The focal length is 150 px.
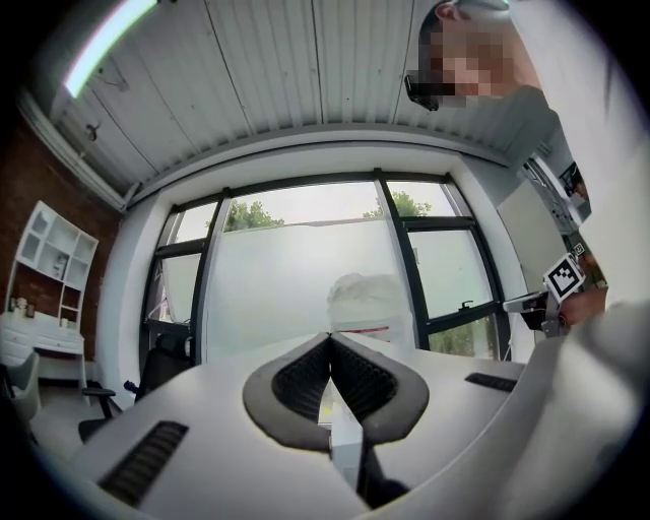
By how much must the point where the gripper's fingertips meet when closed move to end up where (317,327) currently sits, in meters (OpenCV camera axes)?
(-0.072, 0.417, 0.894)

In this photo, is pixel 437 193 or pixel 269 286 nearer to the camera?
pixel 269 286

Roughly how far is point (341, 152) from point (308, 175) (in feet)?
1.369

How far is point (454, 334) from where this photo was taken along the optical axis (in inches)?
36.35

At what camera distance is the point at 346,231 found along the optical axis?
1265mm

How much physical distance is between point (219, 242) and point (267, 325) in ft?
3.061

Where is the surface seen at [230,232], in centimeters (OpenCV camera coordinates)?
(-94.4, -26.9, 134.3)

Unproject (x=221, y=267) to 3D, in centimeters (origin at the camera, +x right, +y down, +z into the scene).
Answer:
(-93.1, 7.2, 120.8)

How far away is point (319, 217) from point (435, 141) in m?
1.490

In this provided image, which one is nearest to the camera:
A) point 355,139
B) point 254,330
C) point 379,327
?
point 379,327

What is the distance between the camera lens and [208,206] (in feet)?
5.027

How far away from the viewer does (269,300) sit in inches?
42.89

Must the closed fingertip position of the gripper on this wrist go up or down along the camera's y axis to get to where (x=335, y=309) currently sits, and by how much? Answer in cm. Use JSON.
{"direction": "down", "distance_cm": 9.8}

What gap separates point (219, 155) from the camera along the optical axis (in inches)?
46.72

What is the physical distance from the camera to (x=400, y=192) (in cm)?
140.4

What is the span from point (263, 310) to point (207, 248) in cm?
79.3

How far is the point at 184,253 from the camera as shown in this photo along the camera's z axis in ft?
4.195

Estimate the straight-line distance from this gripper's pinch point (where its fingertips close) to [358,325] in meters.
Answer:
0.340

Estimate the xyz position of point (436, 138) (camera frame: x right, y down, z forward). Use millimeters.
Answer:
(1134, -1255, 1136)

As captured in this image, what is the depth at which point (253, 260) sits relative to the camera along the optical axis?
1216mm

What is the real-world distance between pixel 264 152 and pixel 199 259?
48.47 inches

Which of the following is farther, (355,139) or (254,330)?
(355,139)

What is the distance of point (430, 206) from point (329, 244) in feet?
3.633

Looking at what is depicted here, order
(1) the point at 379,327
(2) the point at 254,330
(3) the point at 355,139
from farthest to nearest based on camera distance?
(3) the point at 355,139, (2) the point at 254,330, (1) the point at 379,327

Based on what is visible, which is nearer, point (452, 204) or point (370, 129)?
point (370, 129)

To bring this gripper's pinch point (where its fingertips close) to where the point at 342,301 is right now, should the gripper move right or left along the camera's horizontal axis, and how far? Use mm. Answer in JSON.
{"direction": "right", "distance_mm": 39}

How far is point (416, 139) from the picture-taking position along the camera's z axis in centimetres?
118.0
